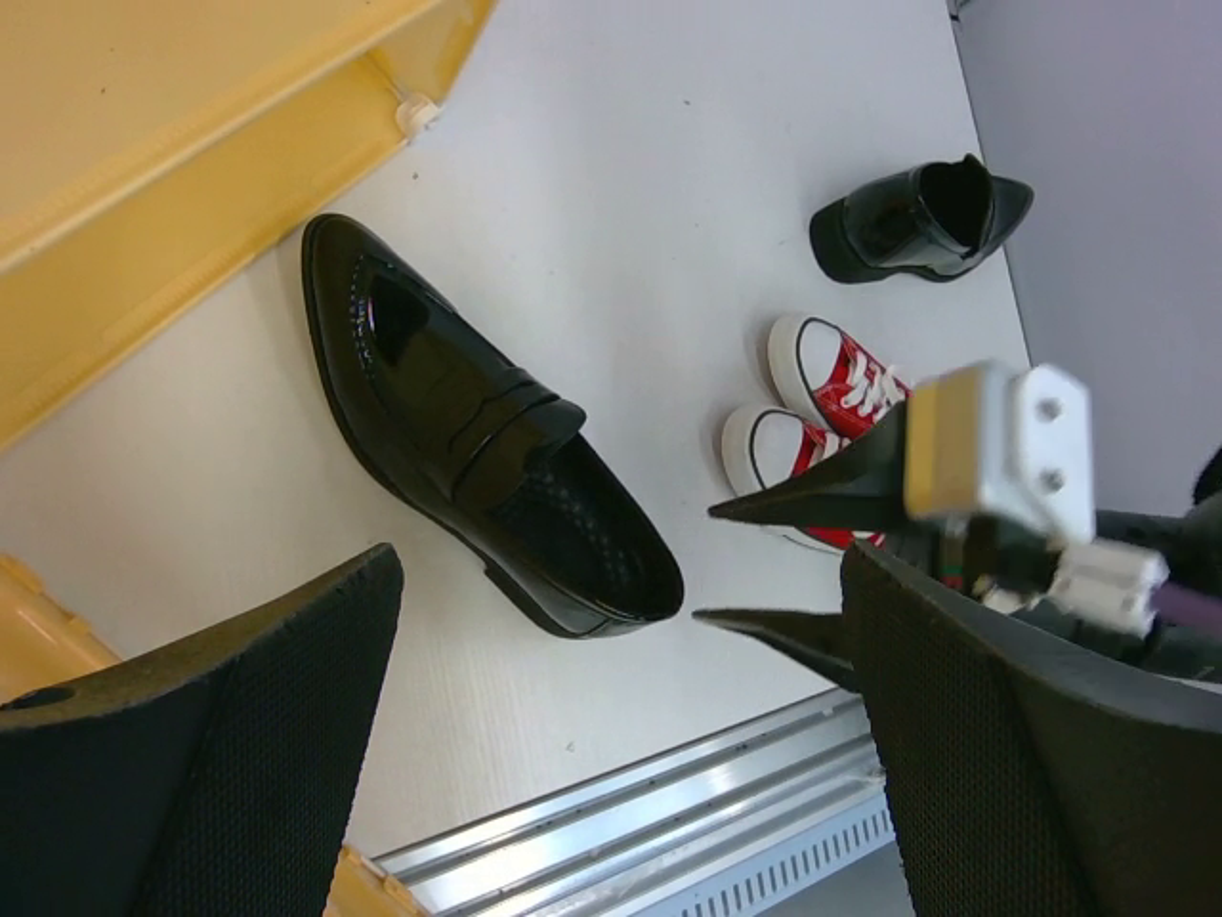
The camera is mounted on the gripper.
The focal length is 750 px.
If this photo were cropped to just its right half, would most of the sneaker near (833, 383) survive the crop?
yes

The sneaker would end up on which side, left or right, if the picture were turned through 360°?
right

